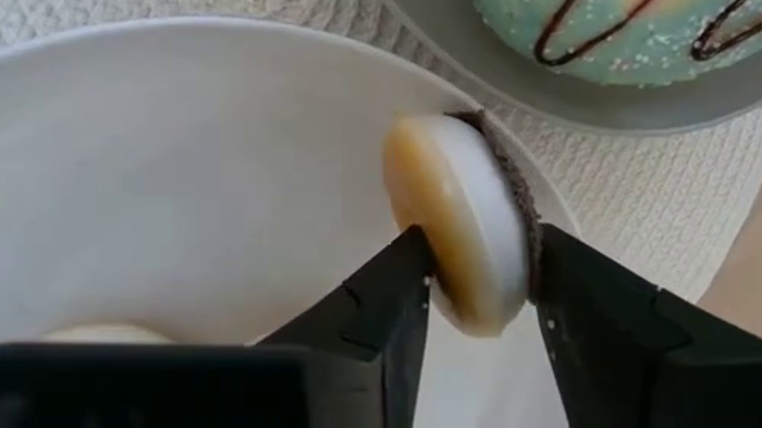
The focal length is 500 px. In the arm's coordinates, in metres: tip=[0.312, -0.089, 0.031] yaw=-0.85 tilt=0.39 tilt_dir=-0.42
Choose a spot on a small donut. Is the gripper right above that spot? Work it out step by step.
Small donut: at (460, 222)
Going straight down, the gripper lands at: (465, 243)
Error right in the image ≈ -0.009 m
Error up in the image ≈ 0.011 m
Image right, in the arm's axes = (cos(yaw), sin(yaw)) = (cos(-0.85), sin(-0.85)) = (0.660, -0.751)
Image up, in the arm's axes = (-sin(yaw), cos(yaw)) = (0.751, 0.660)
Move = error right × image right + error up × image up = -0.009 × (0.660, -0.751) + 0.011 × (0.751, 0.660) = (0.002, 0.014) m
New position = tip + move = (0.312, -0.089) + (0.002, 0.014) = (0.314, -0.075) m
Length of the move = √(0.002² + 0.014²) = 0.014 m
Lined up (within 0.02 m)? 0.014 < 0.02, so yes
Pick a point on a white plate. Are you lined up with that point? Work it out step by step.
White plate: at (156, 168)
Going straight down, the gripper lands at: (465, 243)
Error right in the image ≈ -0.063 m
Error up in the image ≈ 0.016 m
Image right, in the arm's axes = (cos(yaw), sin(yaw)) = (cos(-0.85), sin(-0.85)) = (0.660, -0.751)
Image up, in the arm's axes = (-sin(yaw), cos(yaw)) = (0.751, 0.660)
Move = error right × image right + error up × image up = -0.063 × (0.660, -0.751) + 0.016 × (0.751, 0.660) = (-0.030, 0.058) m
New position = tip + move = (0.312, -0.089) + (-0.030, 0.058) = (0.282, -0.031) m
Length of the move = √((-0.030)² + 0.058²) = 0.065 m
Lined up (within 0.02 m)? 0.065 ≥ 0.02, so no
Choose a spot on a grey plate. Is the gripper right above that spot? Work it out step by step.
Grey plate: at (431, 16)
Going straight down, the gripper lands at: (465, 243)
Error right in the image ≈ 0.000 m
Error up in the image ≈ 0.050 m
Image right, in the arm's axes = (cos(yaw), sin(yaw)) = (cos(-0.85), sin(-0.85)) = (0.660, -0.751)
Image up, in the arm's axes = (-sin(yaw), cos(yaw)) = (0.751, 0.660)
Move = error right × image right + error up × image up = 0.000 × (0.660, -0.751) + 0.050 × (0.751, 0.660) = (0.038, 0.033) m
New position = tip + move = (0.312, -0.089) + (0.038, 0.033) = (0.350, -0.056) m
Length of the move = √(0.038² + 0.033²) = 0.050 m
Lined up (within 0.02 m)? 0.050 ≥ 0.02, so no
